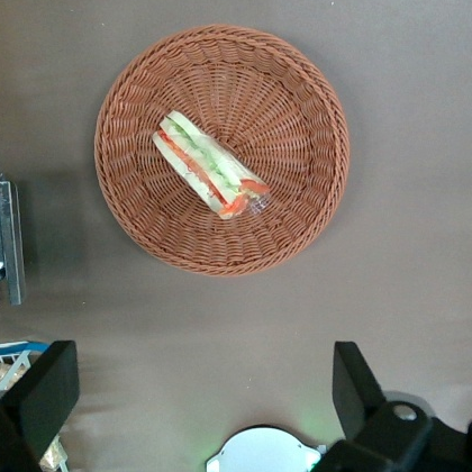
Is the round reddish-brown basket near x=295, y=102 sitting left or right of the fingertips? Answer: My answer: right.
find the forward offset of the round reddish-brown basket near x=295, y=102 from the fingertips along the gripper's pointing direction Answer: 15.1 inches more.
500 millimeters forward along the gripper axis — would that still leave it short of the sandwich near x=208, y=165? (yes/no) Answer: No
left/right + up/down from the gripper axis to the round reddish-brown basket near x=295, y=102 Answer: Move the gripper 3.1 inches to the right and 4.6 inches up.
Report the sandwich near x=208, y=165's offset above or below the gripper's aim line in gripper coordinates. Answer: The up/down offset of the sandwich near x=208, y=165 from the tool axis, in the tool frame, is 1.9 inches up.
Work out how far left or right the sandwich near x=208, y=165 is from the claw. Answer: Something like 0.8 inches to the left.
